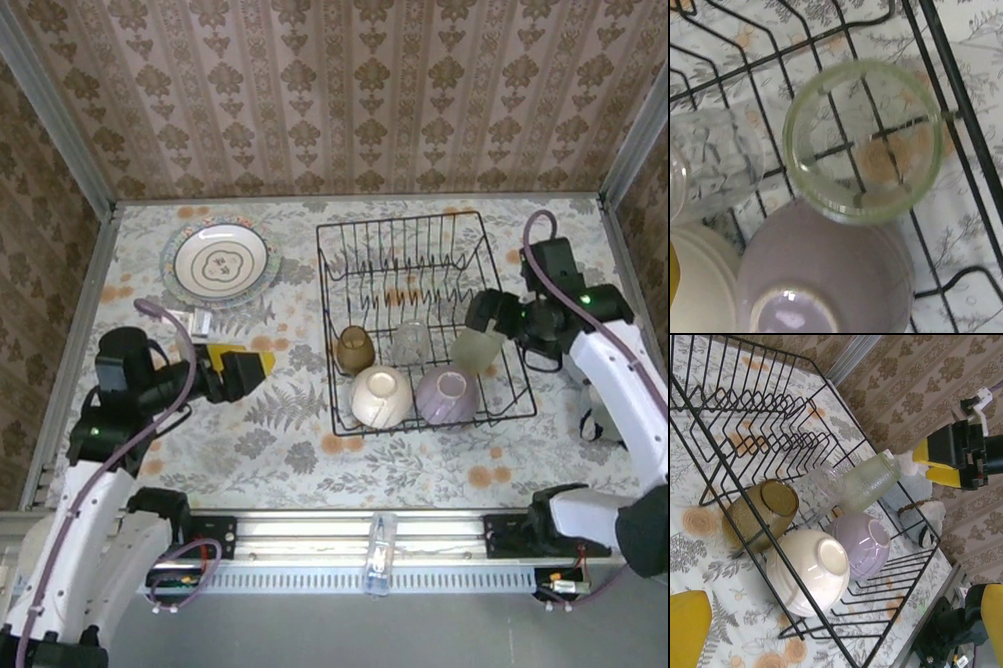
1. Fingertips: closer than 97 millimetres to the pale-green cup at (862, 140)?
no
